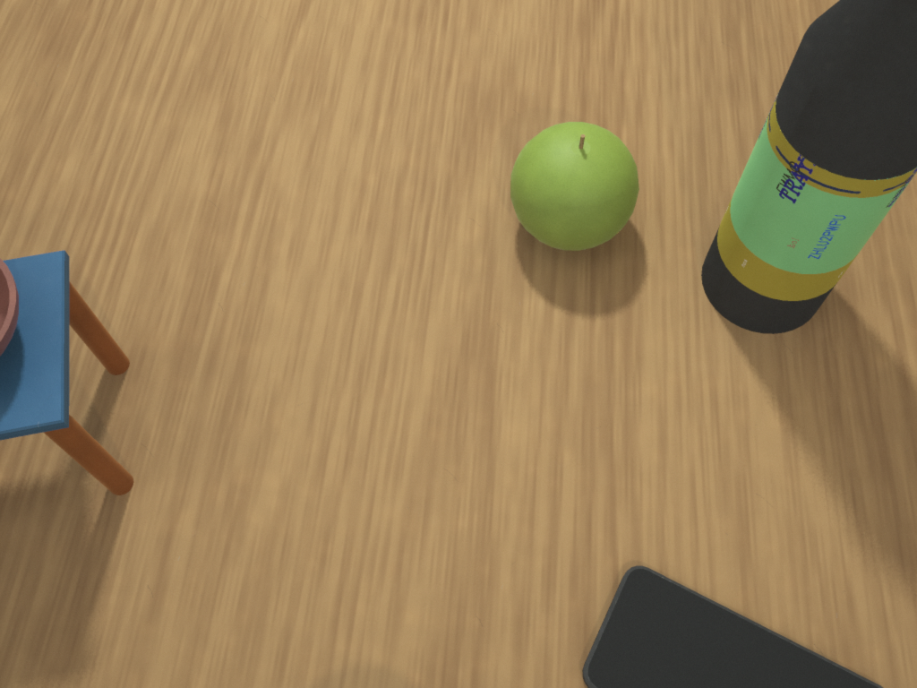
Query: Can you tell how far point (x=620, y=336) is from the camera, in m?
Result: 0.536
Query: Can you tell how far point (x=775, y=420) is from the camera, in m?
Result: 0.510
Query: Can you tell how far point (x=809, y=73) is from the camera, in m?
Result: 0.385
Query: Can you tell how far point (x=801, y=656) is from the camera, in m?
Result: 0.440
